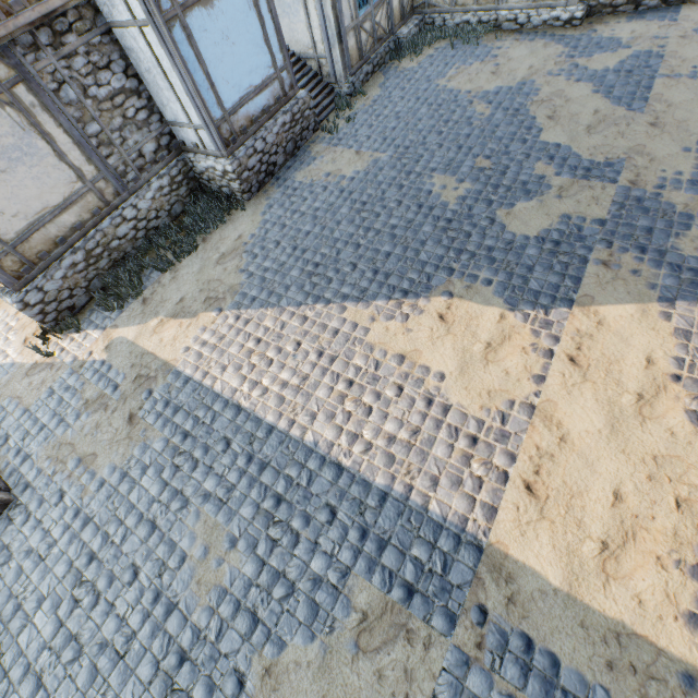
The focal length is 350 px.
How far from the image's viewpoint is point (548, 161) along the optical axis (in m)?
7.38

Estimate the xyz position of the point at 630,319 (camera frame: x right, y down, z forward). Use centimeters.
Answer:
(422, -45, 522)

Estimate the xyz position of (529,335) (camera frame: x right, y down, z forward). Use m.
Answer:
(2.80, -0.21, 5.41)

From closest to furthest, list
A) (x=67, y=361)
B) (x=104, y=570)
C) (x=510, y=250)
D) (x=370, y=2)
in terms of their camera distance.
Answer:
(x=104, y=570) < (x=510, y=250) < (x=67, y=361) < (x=370, y=2)

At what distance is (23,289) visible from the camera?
7035 mm

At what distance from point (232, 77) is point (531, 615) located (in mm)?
10596

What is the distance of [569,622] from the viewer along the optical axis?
143 inches

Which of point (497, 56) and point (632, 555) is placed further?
point (497, 56)

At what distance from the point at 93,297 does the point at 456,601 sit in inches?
360

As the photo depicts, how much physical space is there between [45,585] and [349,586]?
4366 mm

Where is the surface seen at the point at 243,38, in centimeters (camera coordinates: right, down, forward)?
(-227, -669, 752)

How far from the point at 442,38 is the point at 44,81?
440 inches

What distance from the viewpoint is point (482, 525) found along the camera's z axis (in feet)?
13.9

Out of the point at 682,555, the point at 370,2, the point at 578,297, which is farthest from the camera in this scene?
the point at 370,2

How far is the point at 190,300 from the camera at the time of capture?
737cm

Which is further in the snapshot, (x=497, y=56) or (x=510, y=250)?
(x=497, y=56)

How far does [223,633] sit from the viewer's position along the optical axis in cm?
420

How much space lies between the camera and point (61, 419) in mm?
6395

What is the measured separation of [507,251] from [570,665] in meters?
5.75

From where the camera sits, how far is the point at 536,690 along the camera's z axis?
135 inches

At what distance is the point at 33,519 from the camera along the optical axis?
547 cm

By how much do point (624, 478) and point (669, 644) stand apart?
1.56 meters

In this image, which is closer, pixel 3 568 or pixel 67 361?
pixel 3 568
